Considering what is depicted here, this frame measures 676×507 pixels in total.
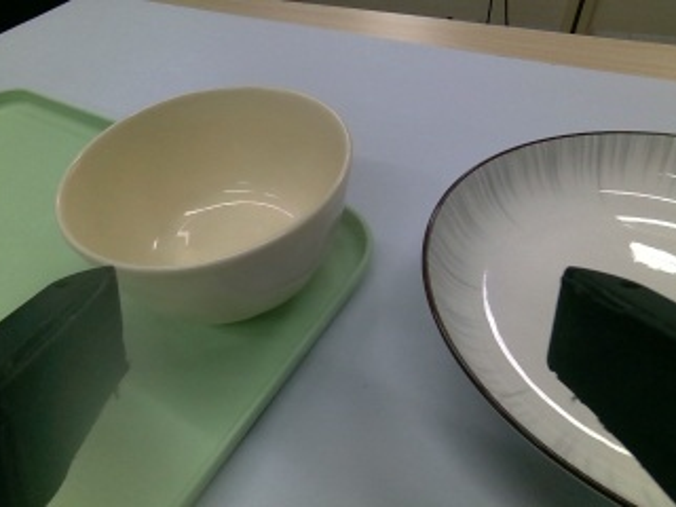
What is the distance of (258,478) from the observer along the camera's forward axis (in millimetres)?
162

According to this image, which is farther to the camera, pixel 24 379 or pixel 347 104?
pixel 347 104

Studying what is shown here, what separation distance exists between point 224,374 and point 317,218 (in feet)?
0.252

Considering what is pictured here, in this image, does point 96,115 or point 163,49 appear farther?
point 163,49

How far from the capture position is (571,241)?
0.730ft

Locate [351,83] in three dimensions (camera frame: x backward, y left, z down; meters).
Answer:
(-0.348, -0.010, -0.128)

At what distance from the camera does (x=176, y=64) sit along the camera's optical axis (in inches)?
15.71

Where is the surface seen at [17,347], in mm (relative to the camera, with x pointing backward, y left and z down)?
(-58, 44, 13)

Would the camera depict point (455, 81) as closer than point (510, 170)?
No

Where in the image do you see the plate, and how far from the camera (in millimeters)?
(584, 212), 232 millimeters

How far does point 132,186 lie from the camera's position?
0.700 ft

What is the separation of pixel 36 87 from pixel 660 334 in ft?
1.598

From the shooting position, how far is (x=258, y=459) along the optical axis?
0.546 feet

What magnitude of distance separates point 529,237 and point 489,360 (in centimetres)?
7.4

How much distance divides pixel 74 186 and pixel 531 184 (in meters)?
0.210

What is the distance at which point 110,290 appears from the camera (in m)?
0.080

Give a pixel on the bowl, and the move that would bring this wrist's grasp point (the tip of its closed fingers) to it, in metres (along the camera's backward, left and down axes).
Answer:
(205, 199), offset (-0.132, 0.070, -0.036)

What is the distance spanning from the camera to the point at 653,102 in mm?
302

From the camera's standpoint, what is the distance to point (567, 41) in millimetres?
414
